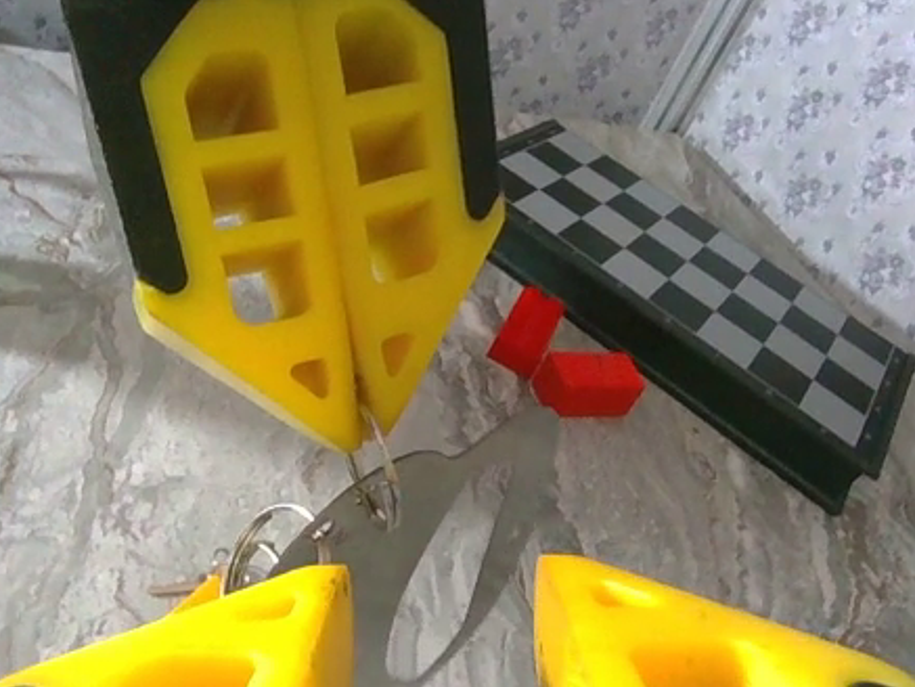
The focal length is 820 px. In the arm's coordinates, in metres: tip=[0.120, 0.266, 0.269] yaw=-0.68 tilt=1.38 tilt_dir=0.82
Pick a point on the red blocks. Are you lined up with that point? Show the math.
Red blocks: at (562, 363)
Spot straight below the gripper: below the picture
Error right in the picture: about 0.153 m
Error up in the picture: about 0.317 m
Picture right, in the arm's axes = (cos(yaw), sin(yaw)) = (cos(-0.68), sin(-0.68)) = (0.778, -0.629)
Picture up, in the arm's axes = (-sin(yaw), cos(yaw)) = (0.629, 0.778)
Move = error right * picture right + error up * picture up = 0.153 * (0.778, -0.629) + 0.317 * (0.629, 0.778) = (0.318, 0.150) m
New position = tip + move = (0.120, 0.266) + (0.318, 0.150) = (0.438, 0.416) m
Distance to move = sqrt(0.318^2 + 0.150^2) = 0.352 m
Lined up (within 0.02 m)? 0.352 >= 0.02, so no
